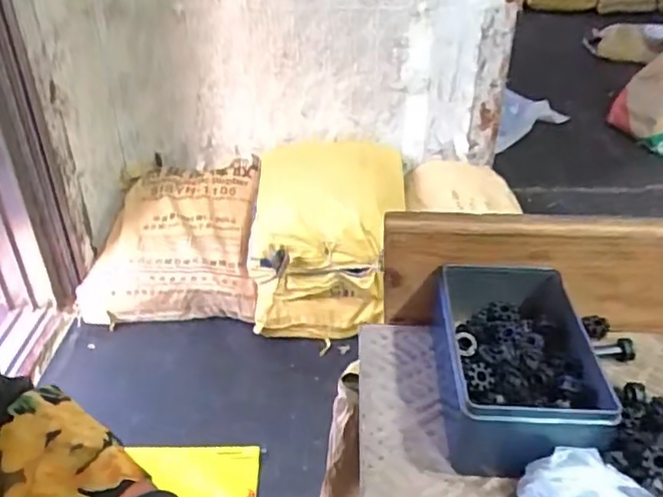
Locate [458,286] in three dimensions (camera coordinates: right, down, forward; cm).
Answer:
(9.9, 2.9, 49.2)

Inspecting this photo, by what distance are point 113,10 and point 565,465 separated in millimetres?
1659

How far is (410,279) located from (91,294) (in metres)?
1.320

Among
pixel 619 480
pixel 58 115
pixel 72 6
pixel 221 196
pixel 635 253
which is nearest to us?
pixel 619 480

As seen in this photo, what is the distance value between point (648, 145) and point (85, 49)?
2.085 metres

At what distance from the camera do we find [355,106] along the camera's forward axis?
1.817 m

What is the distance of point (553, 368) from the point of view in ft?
1.465

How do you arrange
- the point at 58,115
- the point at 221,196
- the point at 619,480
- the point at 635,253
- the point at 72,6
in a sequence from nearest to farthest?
the point at 619,480, the point at 635,253, the point at 58,115, the point at 72,6, the point at 221,196

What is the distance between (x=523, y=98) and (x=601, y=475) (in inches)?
98.46

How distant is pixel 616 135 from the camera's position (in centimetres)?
258.5

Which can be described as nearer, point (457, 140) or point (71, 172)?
point (71, 172)

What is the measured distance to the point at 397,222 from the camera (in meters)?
0.481

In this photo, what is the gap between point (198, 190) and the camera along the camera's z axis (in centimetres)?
182.1

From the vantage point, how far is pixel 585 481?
0.363 metres

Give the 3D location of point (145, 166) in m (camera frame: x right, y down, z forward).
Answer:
(-0.562, -0.247, 1.907)

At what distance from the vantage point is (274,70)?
178.2 centimetres

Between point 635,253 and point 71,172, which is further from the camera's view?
point 71,172

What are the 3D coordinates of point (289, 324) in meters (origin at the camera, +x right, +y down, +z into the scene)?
(-0.106, 0.191, 1.585)

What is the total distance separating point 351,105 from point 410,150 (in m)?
0.252

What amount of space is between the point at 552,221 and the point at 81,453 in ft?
1.171

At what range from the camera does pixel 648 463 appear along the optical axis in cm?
37.3

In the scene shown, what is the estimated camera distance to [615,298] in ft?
1.675
